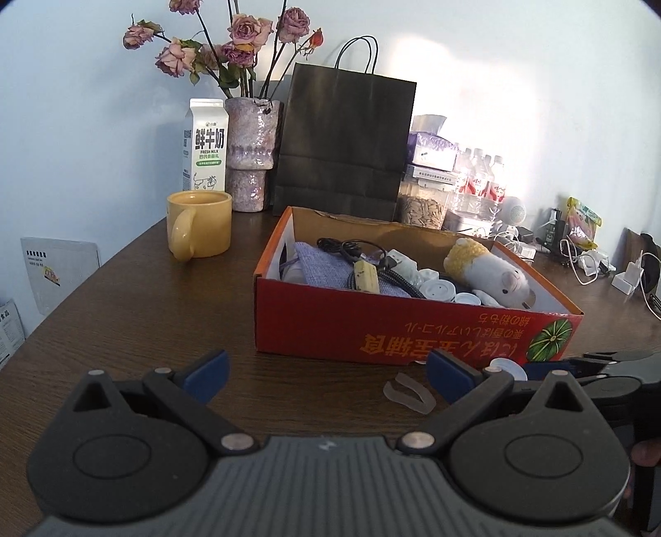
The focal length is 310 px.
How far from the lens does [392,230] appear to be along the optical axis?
434 mm

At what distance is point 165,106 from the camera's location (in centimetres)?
59.6

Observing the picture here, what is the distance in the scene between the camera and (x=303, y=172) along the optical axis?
594 mm

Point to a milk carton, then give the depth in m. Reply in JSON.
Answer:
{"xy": [205, 145], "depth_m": 0.500}

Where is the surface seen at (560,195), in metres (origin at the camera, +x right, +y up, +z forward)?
(0.728, 0.251, 0.742)

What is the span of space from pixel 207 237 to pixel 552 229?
0.913 meters

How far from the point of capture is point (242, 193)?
0.606m

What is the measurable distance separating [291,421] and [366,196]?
0.510 metres

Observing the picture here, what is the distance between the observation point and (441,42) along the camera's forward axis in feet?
1.834

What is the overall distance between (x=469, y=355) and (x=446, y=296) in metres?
0.069

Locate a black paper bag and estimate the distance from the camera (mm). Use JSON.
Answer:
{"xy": [345, 141], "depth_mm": 573}

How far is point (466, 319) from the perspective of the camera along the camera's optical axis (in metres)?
0.231

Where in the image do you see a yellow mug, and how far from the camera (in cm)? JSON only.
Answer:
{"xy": [198, 231], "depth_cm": 37.5}

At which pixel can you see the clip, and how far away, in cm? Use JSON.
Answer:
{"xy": [421, 400], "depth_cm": 21.9}

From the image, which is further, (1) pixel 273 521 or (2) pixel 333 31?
(2) pixel 333 31

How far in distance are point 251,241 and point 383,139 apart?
1.087 feet

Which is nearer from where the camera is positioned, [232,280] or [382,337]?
[382,337]

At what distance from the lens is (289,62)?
1.846ft

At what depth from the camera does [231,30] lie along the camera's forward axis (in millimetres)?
380

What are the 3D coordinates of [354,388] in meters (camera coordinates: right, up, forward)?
(0.020, -0.087, 0.229)

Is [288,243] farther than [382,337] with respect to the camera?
Yes
